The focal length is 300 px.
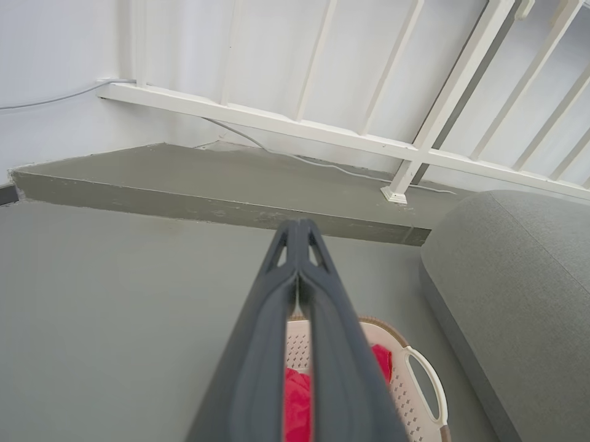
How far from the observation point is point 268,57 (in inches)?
34.82

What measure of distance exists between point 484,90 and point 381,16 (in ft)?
1.407

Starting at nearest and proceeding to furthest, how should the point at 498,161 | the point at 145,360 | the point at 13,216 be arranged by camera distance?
1. the point at 145,360
2. the point at 13,216
3. the point at 498,161

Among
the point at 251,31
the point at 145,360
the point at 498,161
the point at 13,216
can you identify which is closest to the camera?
the point at 145,360

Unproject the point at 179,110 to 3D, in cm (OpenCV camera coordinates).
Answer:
(-27.8, -26.7, 70.2)

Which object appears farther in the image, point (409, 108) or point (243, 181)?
point (409, 108)

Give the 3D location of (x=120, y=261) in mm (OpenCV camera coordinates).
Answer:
(-357, 83, 601)

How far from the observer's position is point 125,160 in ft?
2.434

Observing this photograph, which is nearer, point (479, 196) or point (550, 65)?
point (479, 196)

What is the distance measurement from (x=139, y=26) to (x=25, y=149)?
1.171 feet

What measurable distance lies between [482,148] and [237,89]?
0.779 metres

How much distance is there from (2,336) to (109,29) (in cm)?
60.5

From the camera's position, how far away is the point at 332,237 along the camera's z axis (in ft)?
2.787

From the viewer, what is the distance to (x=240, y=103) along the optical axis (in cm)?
95.4

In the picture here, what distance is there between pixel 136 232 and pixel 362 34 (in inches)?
33.34

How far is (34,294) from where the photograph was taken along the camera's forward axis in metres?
0.497

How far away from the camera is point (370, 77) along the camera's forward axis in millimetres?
971

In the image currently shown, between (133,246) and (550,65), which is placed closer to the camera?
(133,246)

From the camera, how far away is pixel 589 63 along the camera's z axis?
80.3cm

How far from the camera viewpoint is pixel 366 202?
0.913 meters

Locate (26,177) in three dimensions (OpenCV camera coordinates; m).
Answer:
(-0.586, -0.095, 0.611)

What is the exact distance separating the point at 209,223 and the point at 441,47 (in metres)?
0.888

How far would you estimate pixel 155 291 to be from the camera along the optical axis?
57.5 cm
